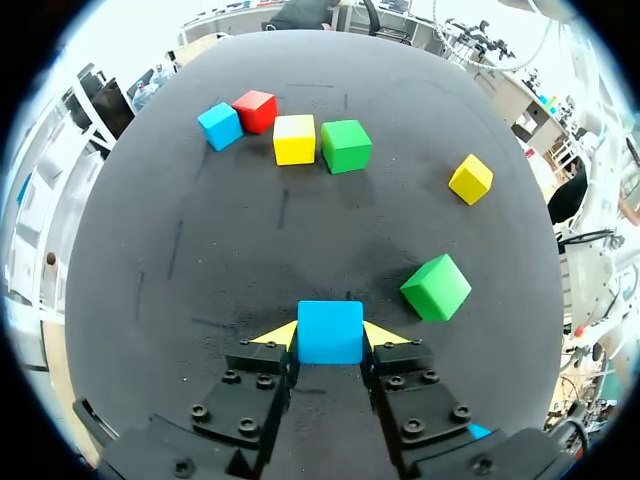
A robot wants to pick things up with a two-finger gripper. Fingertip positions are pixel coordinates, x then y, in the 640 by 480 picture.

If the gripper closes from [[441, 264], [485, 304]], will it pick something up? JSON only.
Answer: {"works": false, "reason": "finger_hits_object"}

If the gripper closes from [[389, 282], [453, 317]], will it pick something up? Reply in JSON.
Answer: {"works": true}

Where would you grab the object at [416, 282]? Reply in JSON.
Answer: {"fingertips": [[372, 269], [471, 305]]}

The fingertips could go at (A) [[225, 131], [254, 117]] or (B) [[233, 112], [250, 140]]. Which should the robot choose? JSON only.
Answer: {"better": "B", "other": "too_narrow"}

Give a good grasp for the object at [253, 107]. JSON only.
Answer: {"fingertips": [[205, 150], [281, 110]]}

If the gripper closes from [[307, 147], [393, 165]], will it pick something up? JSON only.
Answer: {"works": false, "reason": "blocked"}

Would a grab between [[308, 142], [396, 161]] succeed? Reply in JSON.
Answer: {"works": false, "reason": "blocked"}

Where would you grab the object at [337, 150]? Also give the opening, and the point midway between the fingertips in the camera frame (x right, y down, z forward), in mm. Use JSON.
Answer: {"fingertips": [[320, 171], [374, 160]], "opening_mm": 47, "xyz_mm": [15, -62, 157]}

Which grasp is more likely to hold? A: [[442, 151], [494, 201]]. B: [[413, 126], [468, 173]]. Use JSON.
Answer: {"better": "A", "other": "finger_hits_object"}

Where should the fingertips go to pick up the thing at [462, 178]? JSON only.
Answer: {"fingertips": [[445, 165], [485, 201]]}

